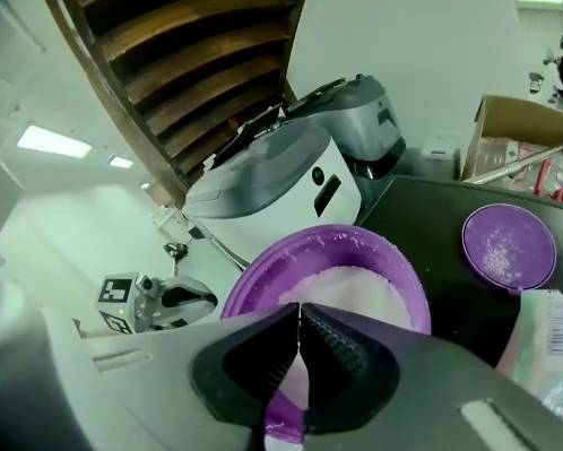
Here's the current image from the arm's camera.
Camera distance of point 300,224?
17.3 in
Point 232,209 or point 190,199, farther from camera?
point 190,199
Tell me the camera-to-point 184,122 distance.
43.2 in
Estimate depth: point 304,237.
6.8 in
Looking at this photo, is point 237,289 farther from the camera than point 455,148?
no
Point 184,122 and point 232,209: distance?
46.5 in
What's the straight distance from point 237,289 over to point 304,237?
3.4 in
